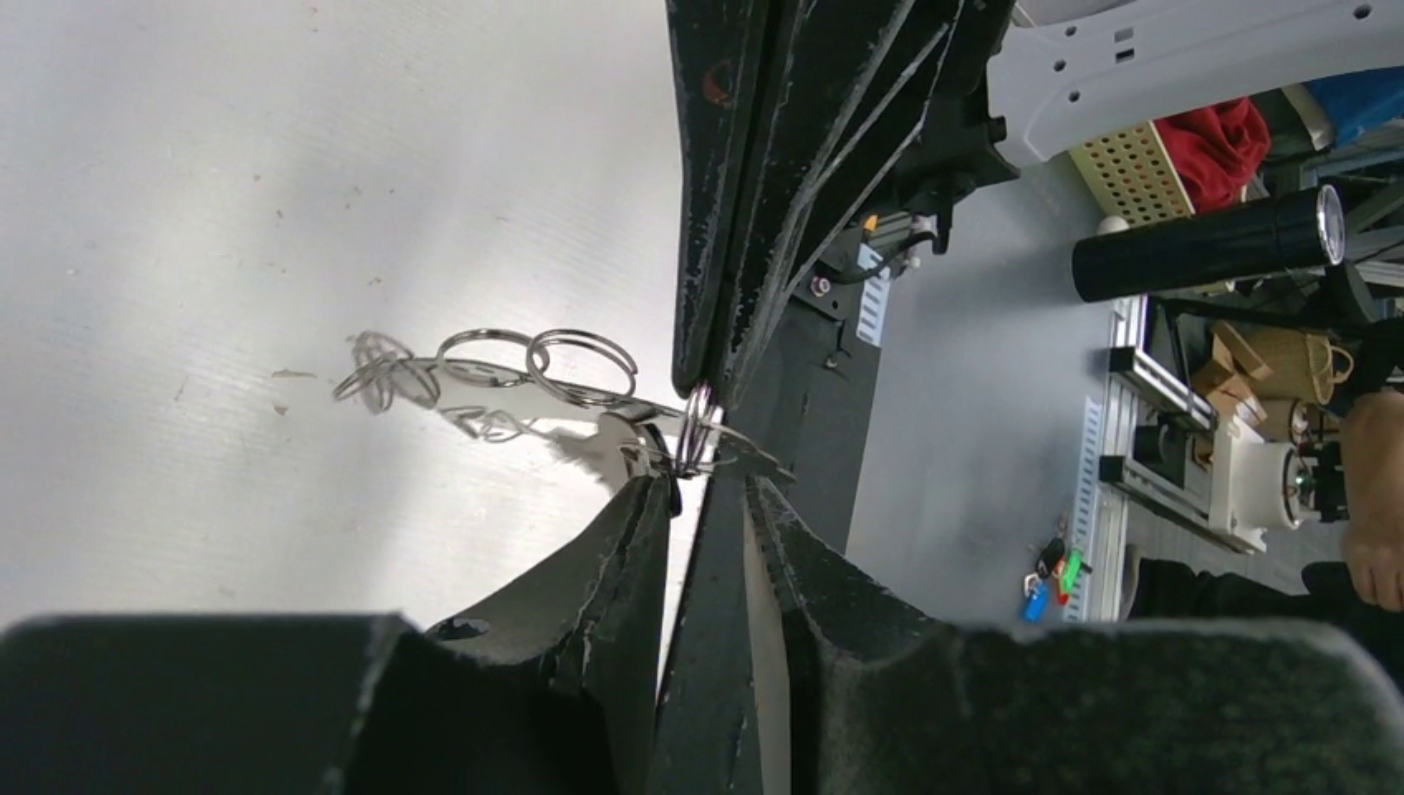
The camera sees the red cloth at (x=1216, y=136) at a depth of 30.7 inches.
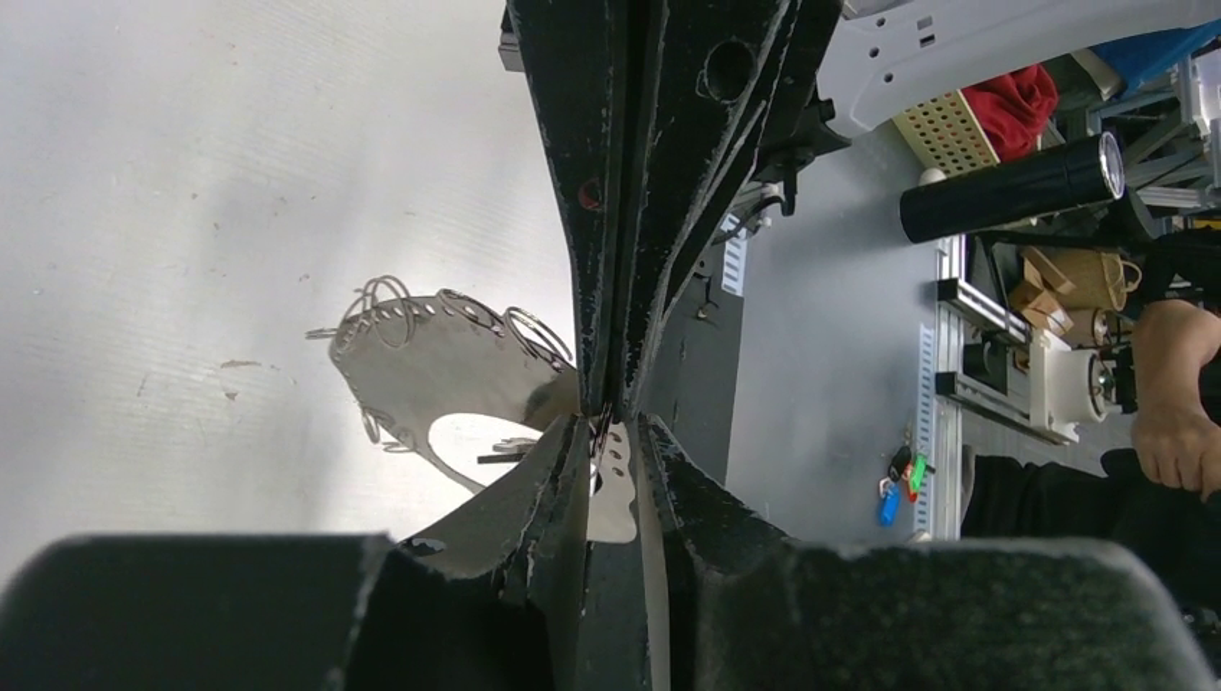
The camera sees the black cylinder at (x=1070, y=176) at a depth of 25.3 inches.
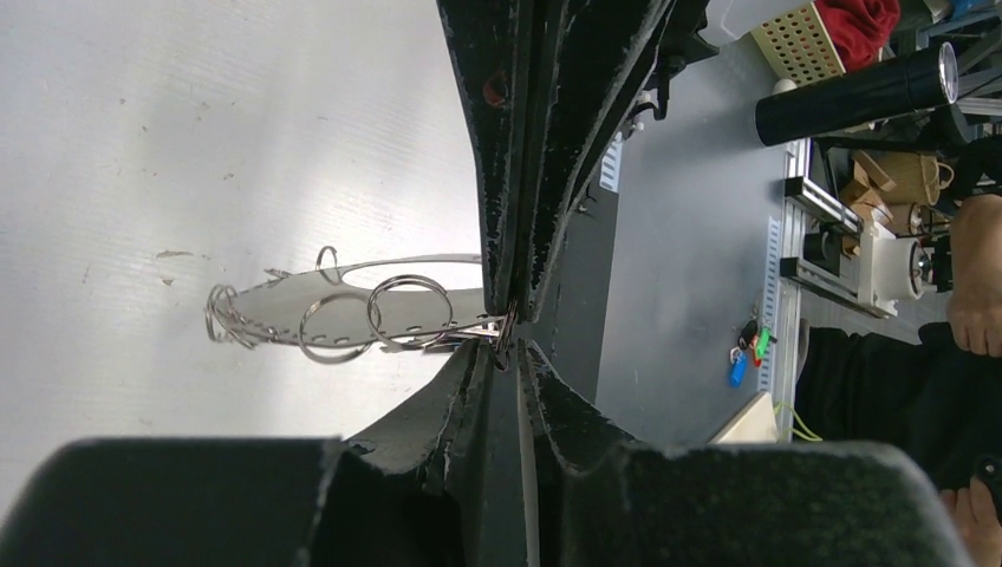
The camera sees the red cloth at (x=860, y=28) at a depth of 28.8 inches.
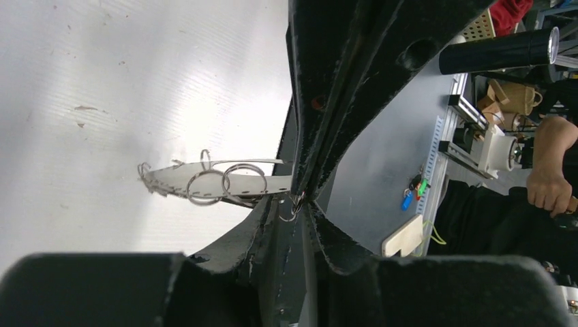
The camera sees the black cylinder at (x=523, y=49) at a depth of 23.4 inches.
